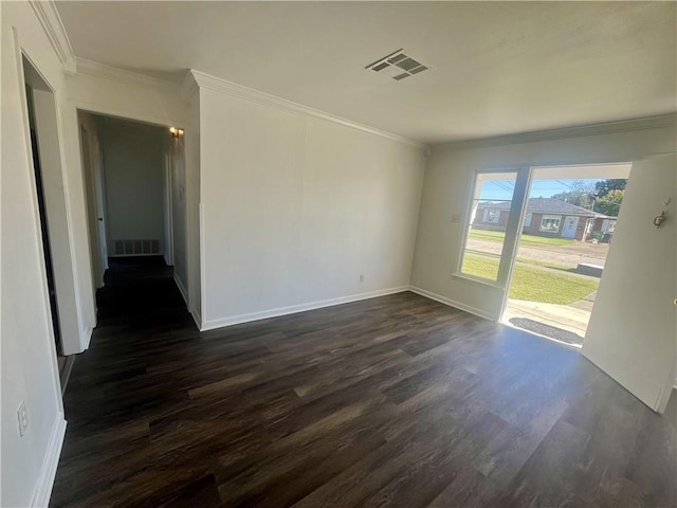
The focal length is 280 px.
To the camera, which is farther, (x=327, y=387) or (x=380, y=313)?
(x=380, y=313)

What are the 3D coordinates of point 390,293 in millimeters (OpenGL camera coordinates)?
(943, -715, -5059)

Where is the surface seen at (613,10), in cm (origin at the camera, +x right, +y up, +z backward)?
(145, 128, -148)

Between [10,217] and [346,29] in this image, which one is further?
[346,29]

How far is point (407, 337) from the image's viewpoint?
3.40m

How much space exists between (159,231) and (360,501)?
6.78 metres

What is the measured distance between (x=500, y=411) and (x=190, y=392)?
243 cm

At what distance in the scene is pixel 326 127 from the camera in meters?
3.62

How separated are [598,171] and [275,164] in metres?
3.84

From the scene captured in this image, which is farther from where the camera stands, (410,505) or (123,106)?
(123,106)

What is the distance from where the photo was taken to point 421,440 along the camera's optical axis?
1.89 meters

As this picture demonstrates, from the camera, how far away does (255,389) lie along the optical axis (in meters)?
2.25

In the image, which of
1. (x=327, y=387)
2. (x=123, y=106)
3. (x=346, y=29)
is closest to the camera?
(x=346, y=29)

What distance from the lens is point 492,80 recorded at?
232 cm

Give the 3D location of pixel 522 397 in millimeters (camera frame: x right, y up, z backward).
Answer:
(1583, -1236, -2422)

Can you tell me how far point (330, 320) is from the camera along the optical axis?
3.71 meters

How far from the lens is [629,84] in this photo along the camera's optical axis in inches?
86.4

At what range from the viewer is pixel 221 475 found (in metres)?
1.54

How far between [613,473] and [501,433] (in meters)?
0.61

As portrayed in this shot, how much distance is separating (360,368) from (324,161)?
8.39ft

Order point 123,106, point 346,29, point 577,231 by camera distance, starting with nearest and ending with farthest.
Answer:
point 346,29 → point 123,106 → point 577,231

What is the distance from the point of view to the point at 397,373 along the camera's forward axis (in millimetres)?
2646

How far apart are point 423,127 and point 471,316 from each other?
280 centimetres
